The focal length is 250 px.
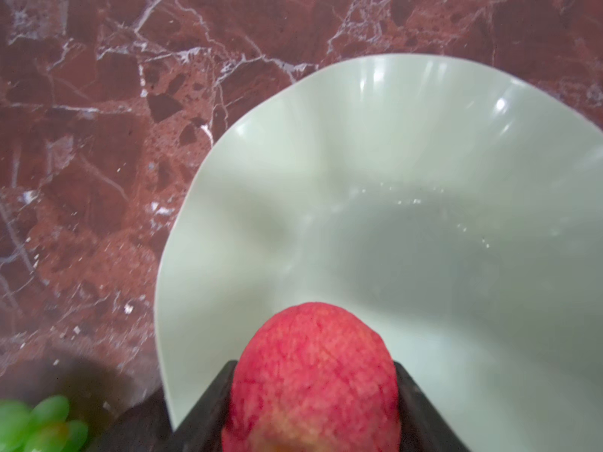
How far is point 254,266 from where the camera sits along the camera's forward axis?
0.16 metres

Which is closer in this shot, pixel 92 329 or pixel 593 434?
pixel 593 434

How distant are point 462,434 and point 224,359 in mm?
132

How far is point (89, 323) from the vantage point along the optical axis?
0.634 feet

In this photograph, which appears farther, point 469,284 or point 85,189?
point 85,189

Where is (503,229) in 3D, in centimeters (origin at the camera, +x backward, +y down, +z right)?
(-13.9, 0.2, 11.3)

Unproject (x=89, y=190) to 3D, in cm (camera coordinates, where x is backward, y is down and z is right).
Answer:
(-20.7, -2.6, -16.7)

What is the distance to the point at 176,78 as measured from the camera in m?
0.21

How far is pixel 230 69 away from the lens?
8.10 inches

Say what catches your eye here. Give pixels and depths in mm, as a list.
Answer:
- fruit bowl (426,157): 145 mm
- red fruit (312,345): 75 mm

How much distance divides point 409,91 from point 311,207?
0.268 feet

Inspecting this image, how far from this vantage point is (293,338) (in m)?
0.08

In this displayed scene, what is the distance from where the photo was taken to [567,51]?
0.18m

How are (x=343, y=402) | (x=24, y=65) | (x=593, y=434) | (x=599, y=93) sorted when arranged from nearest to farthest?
(x=343, y=402) → (x=593, y=434) → (x=599, y=93) → (x=24, y=65)

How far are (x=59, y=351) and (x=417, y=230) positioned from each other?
0.27 m

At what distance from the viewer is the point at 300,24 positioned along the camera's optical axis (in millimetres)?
203

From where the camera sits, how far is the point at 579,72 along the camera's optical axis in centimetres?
17.3

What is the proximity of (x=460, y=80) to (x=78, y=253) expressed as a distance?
274 millimetres
